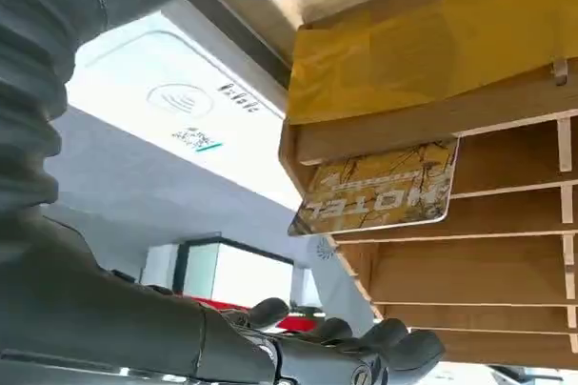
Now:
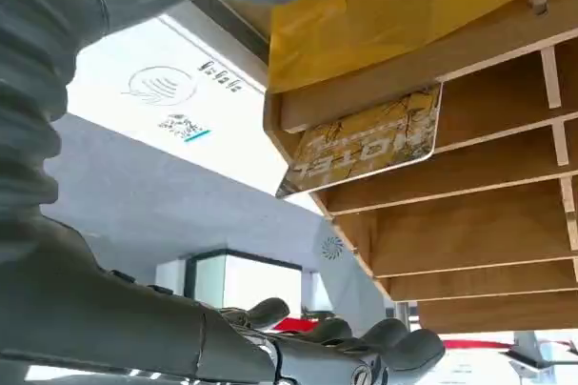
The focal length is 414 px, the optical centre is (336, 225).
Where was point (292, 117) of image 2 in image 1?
[308, 150]
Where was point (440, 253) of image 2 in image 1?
[438, 286]
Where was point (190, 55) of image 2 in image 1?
[211, 76]
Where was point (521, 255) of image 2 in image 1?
[517, 298]
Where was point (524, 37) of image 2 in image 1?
[542, 106]
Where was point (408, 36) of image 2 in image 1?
[429, 86]
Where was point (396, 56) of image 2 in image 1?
[416, 105]
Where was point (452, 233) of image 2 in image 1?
[452, 267]
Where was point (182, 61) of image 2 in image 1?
[202, 81]
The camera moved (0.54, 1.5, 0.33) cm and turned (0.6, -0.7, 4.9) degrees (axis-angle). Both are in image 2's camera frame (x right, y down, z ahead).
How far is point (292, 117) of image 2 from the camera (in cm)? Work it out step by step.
In image 1: (308, 150)
Lens distortion: small
Corrected for the turn = (308, 150) rotated by (-0.6, 0.7, -4.9) degrees = (307, 157)
Shift in y = 157 - 117 = 40 px
Pixels from centre = 157 - 225 = -68 px
Depth = (focal length × move down - pixels from centre × move ahead) / shift = (414 × 1.5 - (-68) × 0.33) / 40 = (621 - (-22.44)) / 40 = 643.44 / 40 = 16.1 cm
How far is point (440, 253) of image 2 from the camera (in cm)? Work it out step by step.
In image 1: (438, 286)
Lens distortion: small
Corrected for the turn = (438, 286) rotated by (-0.6, 0.7, -4.9) degrees = (449, 281)
Shift in y = 281 - 253 = 28 px
Pixels from centre = 281 - 225 = 56 px
Depth = (focal length × move down - pixels from centre × move ahead) / shift = (414 × 1.5 - 56 × 0.33) / 28 = (621 - 18.48) / 28 = 602.52 / 28 = 21.5 cm
